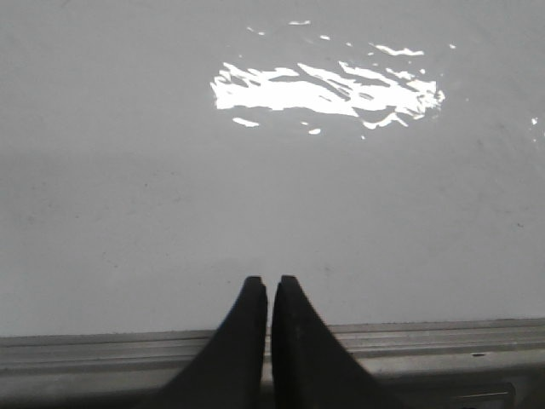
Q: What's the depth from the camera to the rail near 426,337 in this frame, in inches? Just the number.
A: 6.4
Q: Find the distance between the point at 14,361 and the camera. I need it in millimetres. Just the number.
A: 136
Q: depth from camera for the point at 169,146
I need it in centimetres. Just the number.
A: 16.6
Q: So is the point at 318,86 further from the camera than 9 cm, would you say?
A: Yes
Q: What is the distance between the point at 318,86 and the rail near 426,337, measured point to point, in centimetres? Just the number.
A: 11.0
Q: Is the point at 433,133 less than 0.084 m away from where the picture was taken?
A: No
